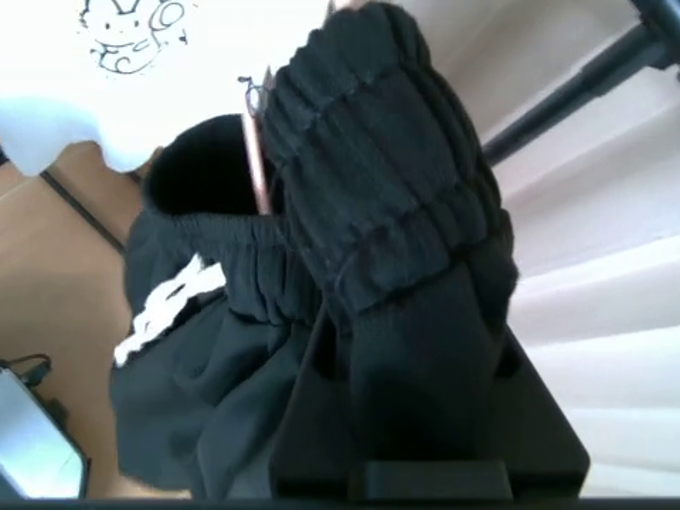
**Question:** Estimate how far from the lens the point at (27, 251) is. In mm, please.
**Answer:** 1123

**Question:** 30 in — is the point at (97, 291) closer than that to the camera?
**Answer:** No

